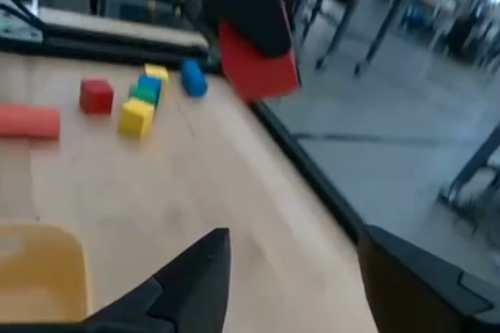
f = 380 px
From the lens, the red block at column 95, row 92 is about 42.7 cm away.
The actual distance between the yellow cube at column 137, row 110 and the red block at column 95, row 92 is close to 5.3 cm.
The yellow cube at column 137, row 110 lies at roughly 42.6 cm from the camera.
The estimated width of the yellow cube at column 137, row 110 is 3.4 cm.
